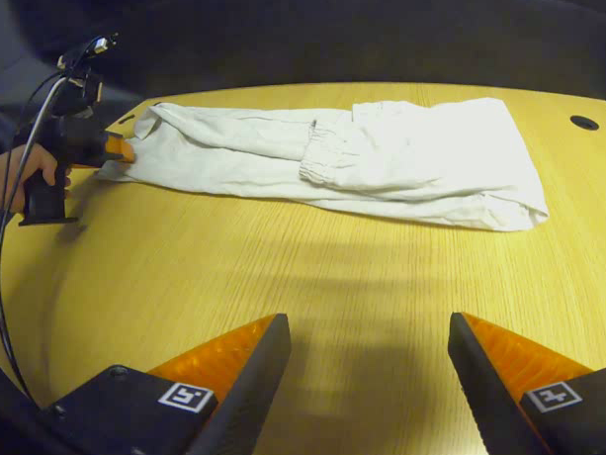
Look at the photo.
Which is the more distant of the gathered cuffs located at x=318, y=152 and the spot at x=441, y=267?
the gathered cuffs located at x=318, y=152

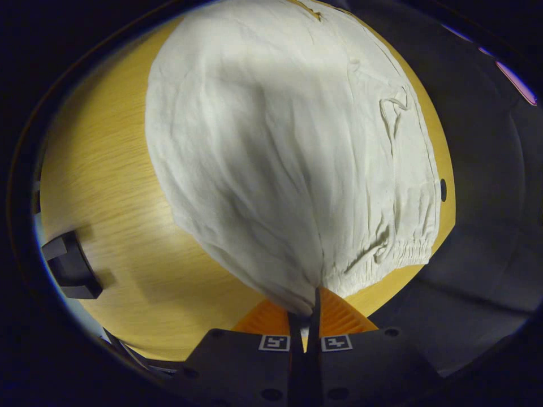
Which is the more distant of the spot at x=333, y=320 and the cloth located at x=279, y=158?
the cloth located at x=279, y=158

